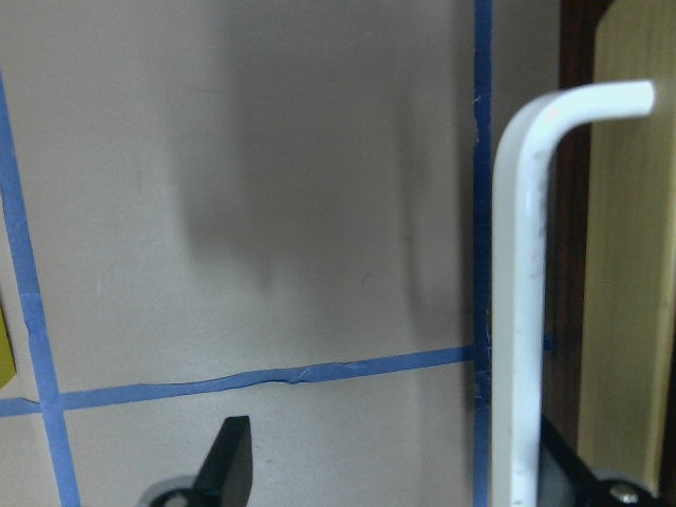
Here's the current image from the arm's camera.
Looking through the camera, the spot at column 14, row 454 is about 261 millimeters away.
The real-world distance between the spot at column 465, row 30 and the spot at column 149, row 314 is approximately 224 millimeters.
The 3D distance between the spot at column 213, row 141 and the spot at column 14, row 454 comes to 199 millimeters.
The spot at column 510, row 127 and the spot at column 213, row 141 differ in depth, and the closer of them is the spot at column 510, row 127.
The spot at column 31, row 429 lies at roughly 259 millimeters from the camera.
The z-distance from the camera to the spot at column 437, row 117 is 264 millimeters.
